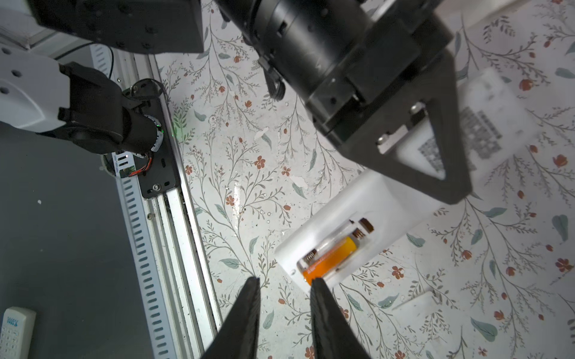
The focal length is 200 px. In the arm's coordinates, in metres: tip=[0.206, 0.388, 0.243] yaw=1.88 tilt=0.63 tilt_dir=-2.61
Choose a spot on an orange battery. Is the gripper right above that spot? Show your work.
Orange battery: at (346, 247)
Going straight down, the gripper lands at: (295, 258)
Error right in the picture ≈ 0.036 m
Error up in the picture ≈ 0.010 m
Picture right, in the arm's axes = (cos(yaw), sin(yaw)) = (cos(1.88), sin(1.88)) = (-0.304, 0.953)
Picture up, in the arm's axes = (-sin(yaw), cos(yaw)) = (-0.953, -0.304)
Move = error right × picture right + error up × picture up = 0.036 × (-0.304, 0.953) + 0.010 × (-0.953, -0.304) = (-0.020, 0.031) m
Goal = tip + move = (0.206, 0.388) + (-0.020, 0.031) = (0.186, 0.419) m
Distance to move = √((-0.020)² + 0.031²) = 0.037 m
Lined up (within 0.02 m)? 0.037 ≥ 0.02, so no
